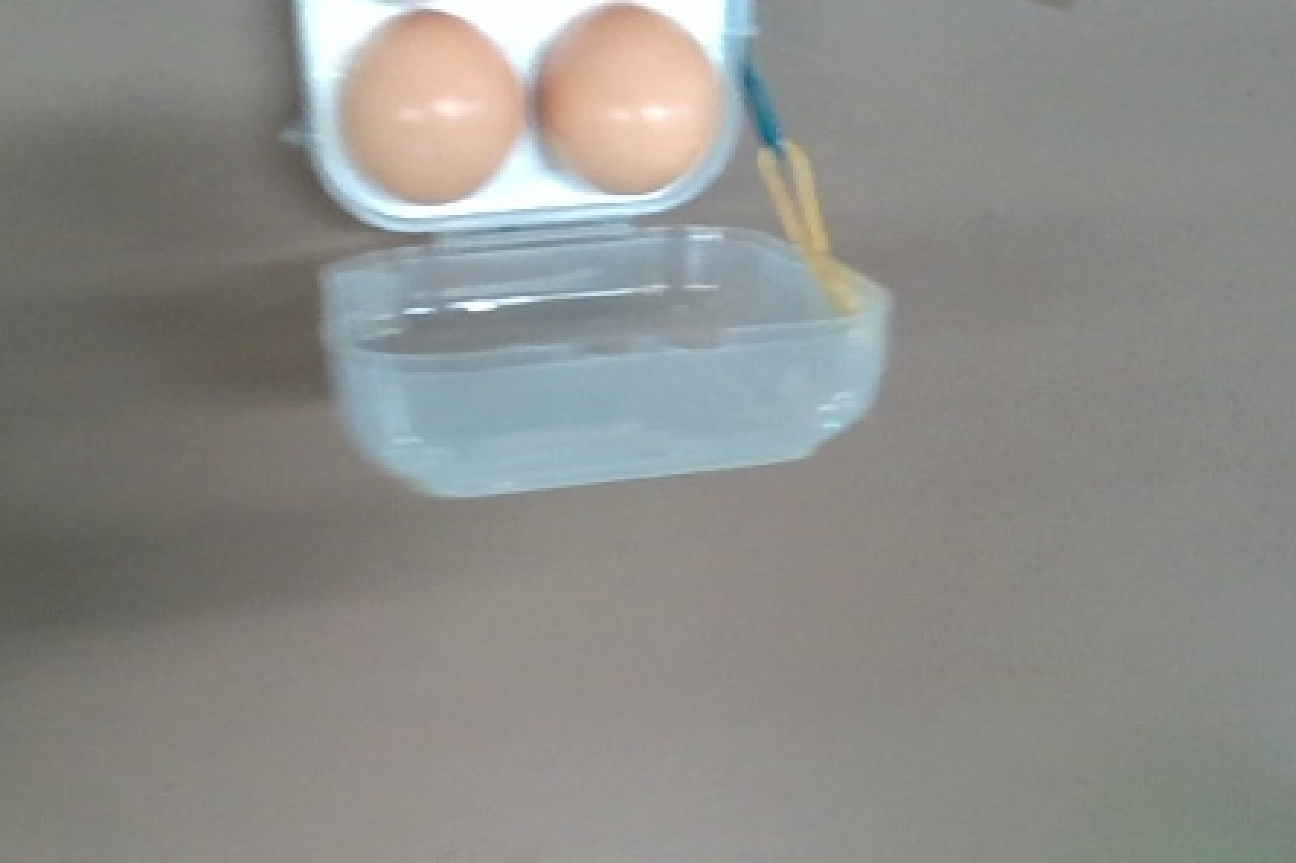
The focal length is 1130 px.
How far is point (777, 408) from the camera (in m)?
0.206
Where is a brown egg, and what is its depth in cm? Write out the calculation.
Location: (434, 108)
Edge pixels: (379, 185), (480, 33)
Span in pixels = √((480 - 379)² + (185 - 33)²) = 182 px
Actual span ≈ 3.9 cm
Depth = focal length · actual span / span in pixels = 1130 · 3.9 / 182 = 24.2 cm
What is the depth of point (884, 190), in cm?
32.4
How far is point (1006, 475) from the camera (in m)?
0.377
